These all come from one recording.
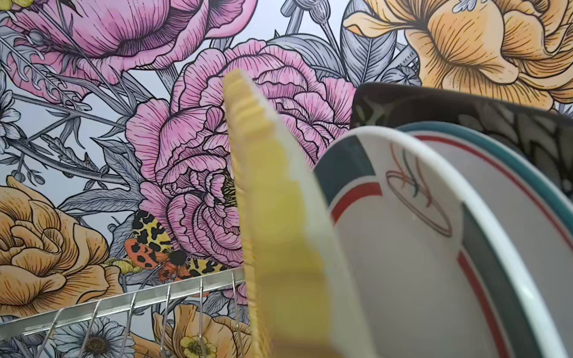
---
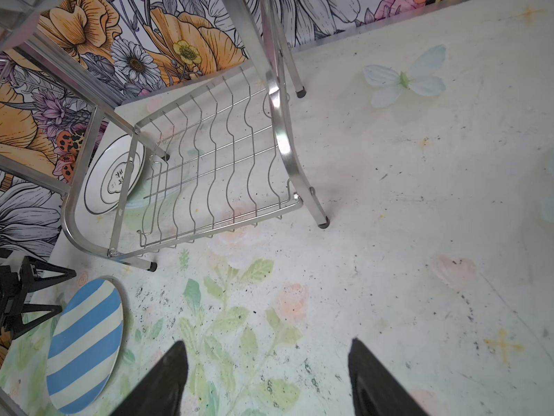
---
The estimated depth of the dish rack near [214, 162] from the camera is four hundred forty-one millimetres.
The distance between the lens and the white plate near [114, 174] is five hundred sixty-one millimetres.
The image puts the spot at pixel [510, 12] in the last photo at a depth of three hundred twenty-five millimetres.
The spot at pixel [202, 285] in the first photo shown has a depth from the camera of two hundred forty-eight millimetres.
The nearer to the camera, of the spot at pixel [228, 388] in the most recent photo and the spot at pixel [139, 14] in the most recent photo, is the spot at pixel [228, 388] in the most recent photo.
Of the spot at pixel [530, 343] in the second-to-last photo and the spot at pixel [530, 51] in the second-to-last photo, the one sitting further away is the spot at pixel [530, 51] in the second-to-last photo.
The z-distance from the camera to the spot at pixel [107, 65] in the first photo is three hundred eighty-one millimetres.
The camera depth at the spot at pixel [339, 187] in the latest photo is three hundred twenty-three millimetres.
